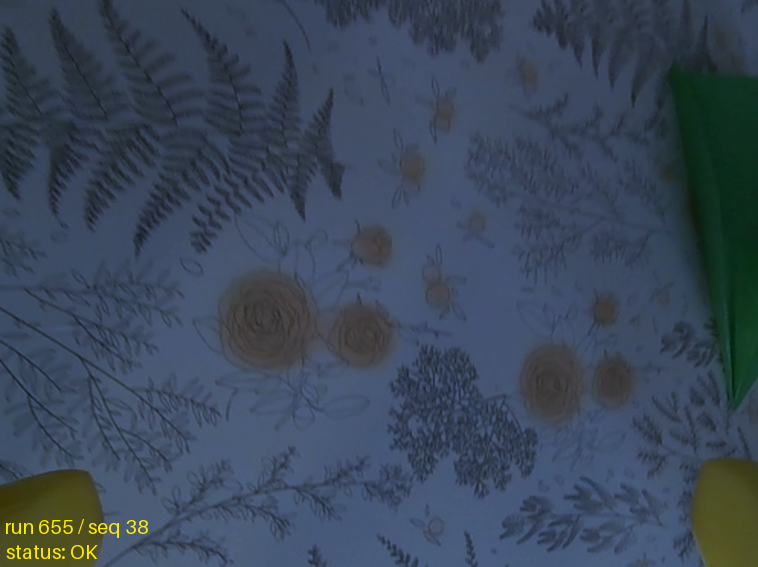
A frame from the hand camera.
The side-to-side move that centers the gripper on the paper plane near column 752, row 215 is 215mm right.
